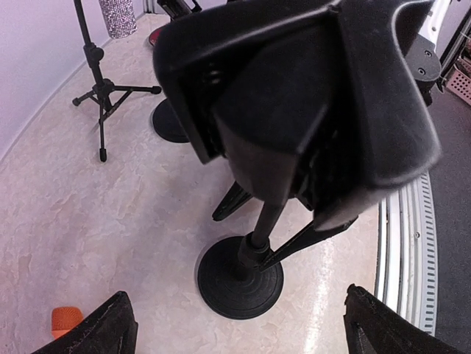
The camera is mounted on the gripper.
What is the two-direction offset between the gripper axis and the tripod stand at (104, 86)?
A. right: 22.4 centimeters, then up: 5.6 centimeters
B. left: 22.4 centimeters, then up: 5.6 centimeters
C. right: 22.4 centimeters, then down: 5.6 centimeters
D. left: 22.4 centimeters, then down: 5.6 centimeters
B.
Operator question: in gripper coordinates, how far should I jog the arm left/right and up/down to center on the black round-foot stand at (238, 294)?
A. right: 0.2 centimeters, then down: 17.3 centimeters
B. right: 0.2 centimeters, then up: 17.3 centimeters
A.
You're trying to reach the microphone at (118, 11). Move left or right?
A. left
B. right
A.
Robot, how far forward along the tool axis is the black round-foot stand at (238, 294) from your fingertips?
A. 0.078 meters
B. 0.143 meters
B.
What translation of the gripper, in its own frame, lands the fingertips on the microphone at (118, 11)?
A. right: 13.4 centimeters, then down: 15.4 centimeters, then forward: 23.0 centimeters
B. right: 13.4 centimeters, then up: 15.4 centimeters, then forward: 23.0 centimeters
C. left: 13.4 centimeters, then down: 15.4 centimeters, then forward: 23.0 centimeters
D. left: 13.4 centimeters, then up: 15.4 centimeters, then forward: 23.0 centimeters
D.
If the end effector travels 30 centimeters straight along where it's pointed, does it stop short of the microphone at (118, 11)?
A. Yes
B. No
B.
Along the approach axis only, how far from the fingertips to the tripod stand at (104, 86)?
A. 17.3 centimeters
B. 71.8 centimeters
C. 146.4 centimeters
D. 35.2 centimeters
D.
